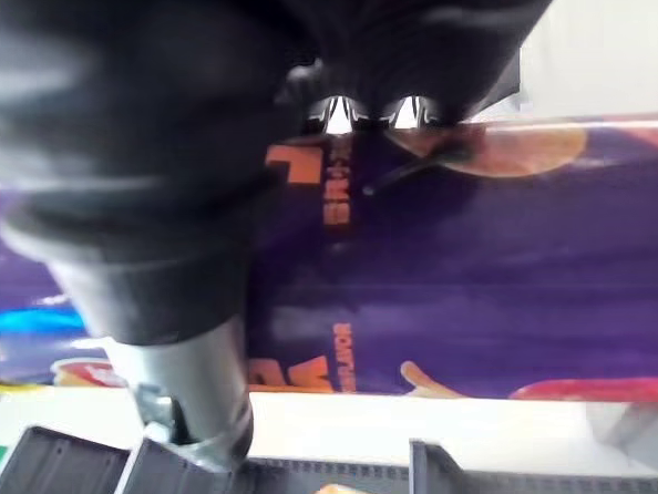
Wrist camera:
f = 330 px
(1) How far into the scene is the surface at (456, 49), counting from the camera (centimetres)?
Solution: 6.0 centimetres
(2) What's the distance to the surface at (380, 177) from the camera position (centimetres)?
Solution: 7.6 centimetres
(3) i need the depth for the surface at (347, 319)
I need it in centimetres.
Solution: 7.5 centimetres
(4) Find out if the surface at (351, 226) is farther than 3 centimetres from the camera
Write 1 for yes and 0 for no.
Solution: 1
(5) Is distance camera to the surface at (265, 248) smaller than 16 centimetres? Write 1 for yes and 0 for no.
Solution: 1
